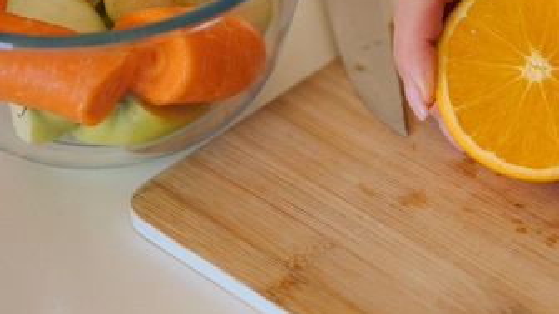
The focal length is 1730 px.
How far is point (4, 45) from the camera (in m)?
0.609
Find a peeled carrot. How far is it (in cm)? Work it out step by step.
Location: (195, 58)
Edge pixels: (138, 60), (265, 57)
Apparent size = √((265 - 138)² + (60 - 57)²) = 127 px
Physical size ≈ 4.7 cm
Distance from the camera = focal length · physical size / apparent size = 1730 · 4.7 / 127 = 64.0 cm
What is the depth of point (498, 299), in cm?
62.7
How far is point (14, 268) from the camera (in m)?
0.645
